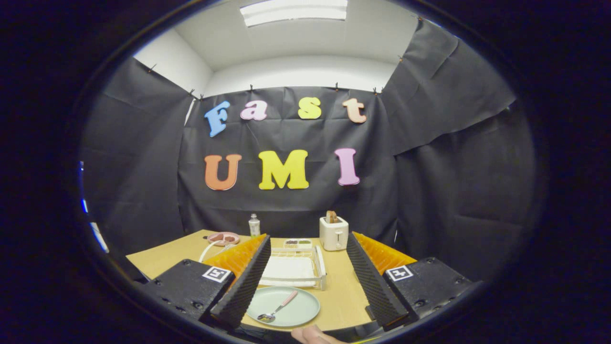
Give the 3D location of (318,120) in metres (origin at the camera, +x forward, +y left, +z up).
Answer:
(1.158, -0.069, 0.510)

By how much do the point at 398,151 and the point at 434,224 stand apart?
703 millimetres

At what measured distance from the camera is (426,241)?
2.089 ft

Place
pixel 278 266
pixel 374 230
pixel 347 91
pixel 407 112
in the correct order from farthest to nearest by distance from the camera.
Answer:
1. pixel 347 91
2. pixel 374 230
3. pixel 407 112
4. pixel 278 266

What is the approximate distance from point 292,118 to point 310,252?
106.5 cm

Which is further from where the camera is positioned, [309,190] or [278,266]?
[309,190]

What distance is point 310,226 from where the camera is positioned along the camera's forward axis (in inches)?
40.21

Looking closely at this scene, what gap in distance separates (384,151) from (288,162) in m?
0.774

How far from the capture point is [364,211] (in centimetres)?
109.1

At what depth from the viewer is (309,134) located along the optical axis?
44.39 inches

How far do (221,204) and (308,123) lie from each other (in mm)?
959

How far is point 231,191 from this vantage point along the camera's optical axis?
3.220 feet

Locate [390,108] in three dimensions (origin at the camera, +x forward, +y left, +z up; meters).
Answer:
(1.085, -0.707, 0.679)

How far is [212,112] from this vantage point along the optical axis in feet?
3.391

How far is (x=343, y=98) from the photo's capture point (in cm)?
122.5

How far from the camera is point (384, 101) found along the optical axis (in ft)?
3.894

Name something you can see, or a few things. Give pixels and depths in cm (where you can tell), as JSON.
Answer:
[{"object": "white dish rack", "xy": [298, 268], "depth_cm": 48.9}, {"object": "white toaster", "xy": [333, 233], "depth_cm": 69.0}, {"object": "pink dish", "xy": [223, 238], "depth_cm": 72.8}, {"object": "pale green plate", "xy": [286, 306]}, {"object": "small bottle", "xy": [254, 225], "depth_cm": 74.1}, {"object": "small divided tray", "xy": [298, 243], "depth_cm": 77.6}]
